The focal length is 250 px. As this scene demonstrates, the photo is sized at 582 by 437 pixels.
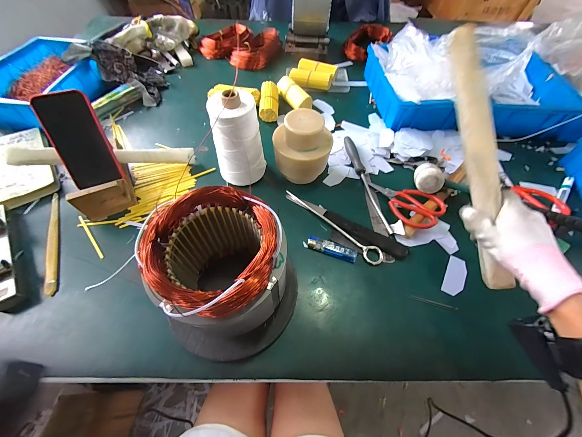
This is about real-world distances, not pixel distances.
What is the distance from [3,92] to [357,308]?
3.031 ft

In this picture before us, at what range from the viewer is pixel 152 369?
1.140ft

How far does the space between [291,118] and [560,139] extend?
0.63 m

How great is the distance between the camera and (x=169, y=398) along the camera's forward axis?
0.88 m

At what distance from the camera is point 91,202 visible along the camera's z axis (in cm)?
42.4

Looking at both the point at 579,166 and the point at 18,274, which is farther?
the point at 579,166

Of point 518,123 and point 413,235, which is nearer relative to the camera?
point 413,235

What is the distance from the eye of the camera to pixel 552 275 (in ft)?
0.84

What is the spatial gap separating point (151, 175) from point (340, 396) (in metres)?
0.99

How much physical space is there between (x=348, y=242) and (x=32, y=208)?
1.932 ft

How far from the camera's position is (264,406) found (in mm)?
518

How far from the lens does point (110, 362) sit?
347mm

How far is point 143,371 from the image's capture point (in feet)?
1.14

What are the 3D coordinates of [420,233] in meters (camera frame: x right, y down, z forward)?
(0.237, 0.028, 0.454)

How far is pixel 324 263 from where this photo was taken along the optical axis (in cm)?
42.4

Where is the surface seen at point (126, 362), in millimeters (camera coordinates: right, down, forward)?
(-232, 203, 350)

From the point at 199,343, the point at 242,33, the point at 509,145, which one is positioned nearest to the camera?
the point at 199,343

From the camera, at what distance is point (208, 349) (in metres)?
0.34

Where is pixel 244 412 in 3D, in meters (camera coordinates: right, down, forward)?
(-0.088, 0.368, 0.470)

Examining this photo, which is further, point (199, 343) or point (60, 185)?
point (60, 185)

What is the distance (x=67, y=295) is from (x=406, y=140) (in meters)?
0.69

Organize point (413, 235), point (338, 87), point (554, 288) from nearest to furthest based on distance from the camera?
point (554, 288) → point (413, 235) → point (338, 87)

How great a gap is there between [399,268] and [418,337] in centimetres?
10.5
